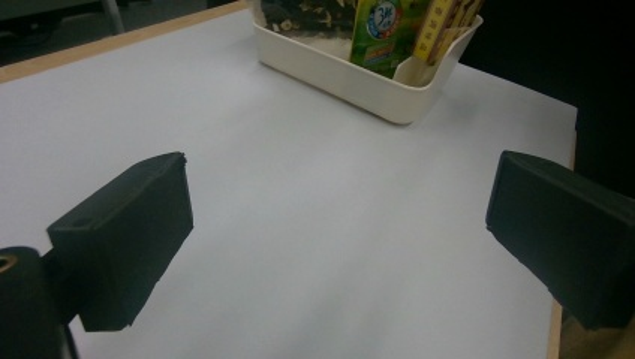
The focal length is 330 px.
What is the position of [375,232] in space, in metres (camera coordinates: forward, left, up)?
(0.251, -0.044, -0.040)

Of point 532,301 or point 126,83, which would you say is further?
point 126,83

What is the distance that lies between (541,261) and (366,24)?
288 millimetres

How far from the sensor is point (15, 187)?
237mm

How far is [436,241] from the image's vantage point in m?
0.25

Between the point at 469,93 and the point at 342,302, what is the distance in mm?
347

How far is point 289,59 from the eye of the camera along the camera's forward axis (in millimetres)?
374

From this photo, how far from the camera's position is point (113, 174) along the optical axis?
25.8 centimetres

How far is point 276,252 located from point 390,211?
0.10 m

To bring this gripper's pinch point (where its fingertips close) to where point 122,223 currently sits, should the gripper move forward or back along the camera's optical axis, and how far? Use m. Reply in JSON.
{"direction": "back", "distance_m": 0.045}

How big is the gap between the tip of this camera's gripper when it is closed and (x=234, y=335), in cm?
13.3

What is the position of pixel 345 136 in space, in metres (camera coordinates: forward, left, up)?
(0.330, -0.028, 0.044)

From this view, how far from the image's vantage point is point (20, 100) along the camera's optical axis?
0.31m

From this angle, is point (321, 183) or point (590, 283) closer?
point (590, 283)

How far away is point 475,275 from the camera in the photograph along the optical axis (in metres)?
0.23

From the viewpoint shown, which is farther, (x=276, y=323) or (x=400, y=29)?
(x=400, y=29)

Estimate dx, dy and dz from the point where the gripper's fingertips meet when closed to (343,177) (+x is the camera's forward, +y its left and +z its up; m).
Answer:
(0.181, -0.018, -0.002)

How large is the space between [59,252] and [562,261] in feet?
0.33

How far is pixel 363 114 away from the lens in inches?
14.22

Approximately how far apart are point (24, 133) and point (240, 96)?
192 millimetres

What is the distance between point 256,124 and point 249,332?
0.20m

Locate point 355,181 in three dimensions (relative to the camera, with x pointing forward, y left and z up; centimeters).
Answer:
(28.6, -3.4, -0.1)

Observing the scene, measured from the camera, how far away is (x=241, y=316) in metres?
0.19

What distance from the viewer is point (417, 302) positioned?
21.4 centimetres

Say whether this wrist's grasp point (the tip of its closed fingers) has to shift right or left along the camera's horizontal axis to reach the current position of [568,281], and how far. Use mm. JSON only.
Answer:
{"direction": "right", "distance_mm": 49}

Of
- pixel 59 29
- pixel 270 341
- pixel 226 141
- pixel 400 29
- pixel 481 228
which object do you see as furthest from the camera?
pixel 59 29

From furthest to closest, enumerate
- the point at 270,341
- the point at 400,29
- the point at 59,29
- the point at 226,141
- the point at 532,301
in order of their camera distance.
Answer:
the point at 59,29 > the point at 400,29 > the point at 226,141 > the point at 532,301 > the point at 270,341
